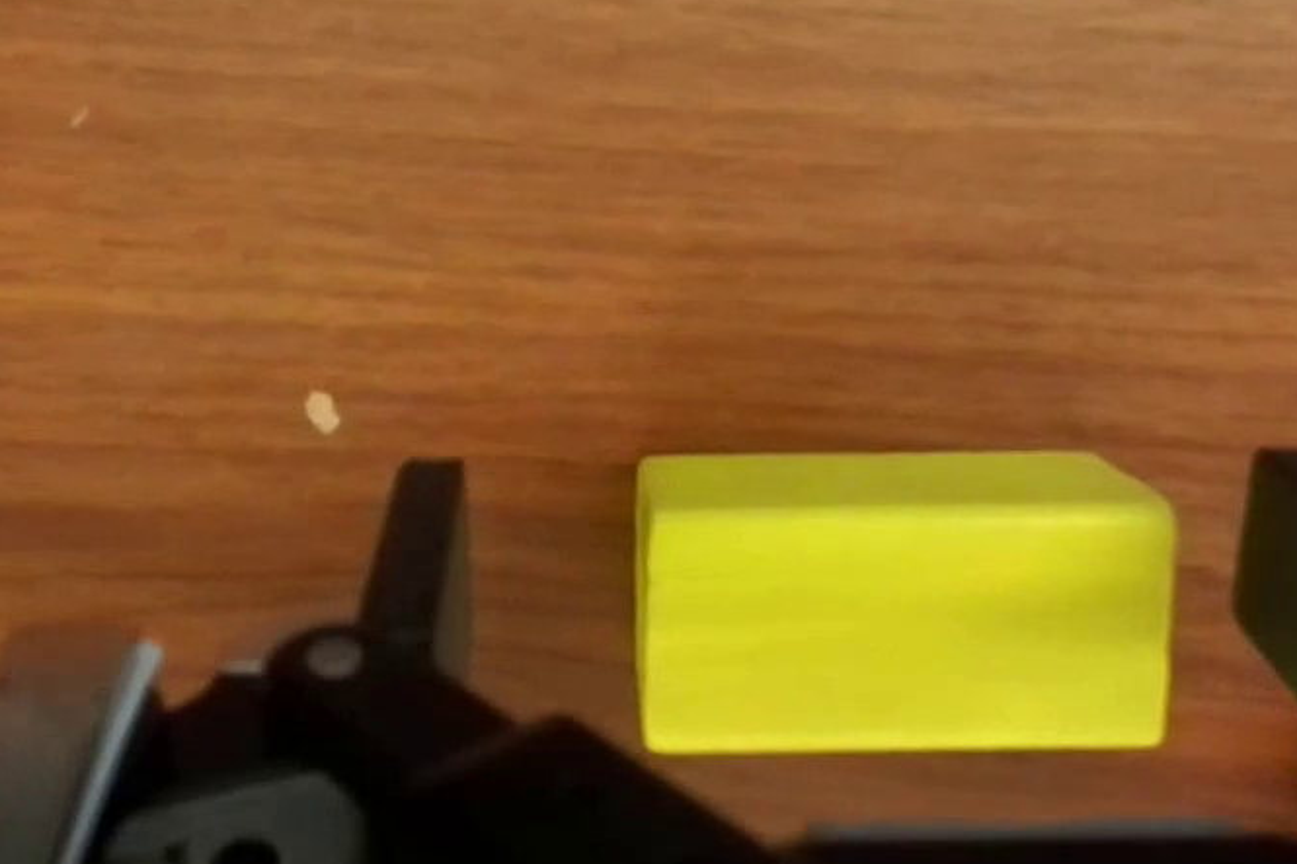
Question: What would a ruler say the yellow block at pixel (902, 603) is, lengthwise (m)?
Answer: 0.060 m

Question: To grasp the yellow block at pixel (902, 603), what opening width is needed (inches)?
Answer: 1.4 in

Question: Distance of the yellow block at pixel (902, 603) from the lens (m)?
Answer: 0.162 m

